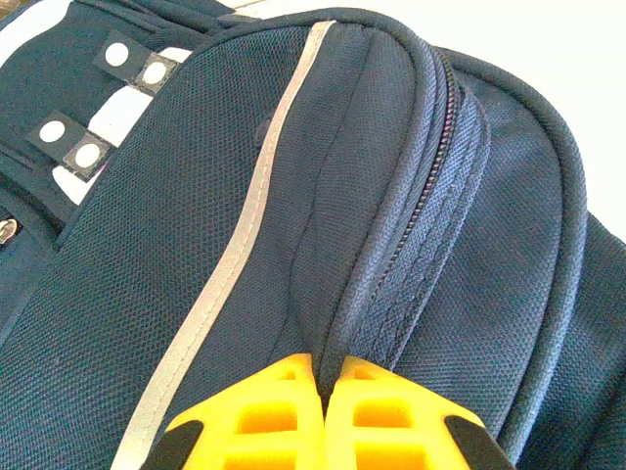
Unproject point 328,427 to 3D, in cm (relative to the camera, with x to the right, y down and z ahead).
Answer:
(0.2, 3.2, 6.2)

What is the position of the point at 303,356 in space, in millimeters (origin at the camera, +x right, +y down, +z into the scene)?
(-3, 28, 88)

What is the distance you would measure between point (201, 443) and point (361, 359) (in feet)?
0.133

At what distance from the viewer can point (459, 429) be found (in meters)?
0.060

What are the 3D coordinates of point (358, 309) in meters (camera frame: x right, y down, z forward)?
(0.009, 0.016, 0.084)

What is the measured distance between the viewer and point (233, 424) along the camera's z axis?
0.064 m

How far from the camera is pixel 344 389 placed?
7.3cm

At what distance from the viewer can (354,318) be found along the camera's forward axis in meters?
0.084

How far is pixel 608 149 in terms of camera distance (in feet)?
1.242

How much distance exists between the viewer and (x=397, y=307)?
0.309ft

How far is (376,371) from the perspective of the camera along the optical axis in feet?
0.263

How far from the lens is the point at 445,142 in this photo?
0.317ft

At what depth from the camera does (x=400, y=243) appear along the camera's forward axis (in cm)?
9.1
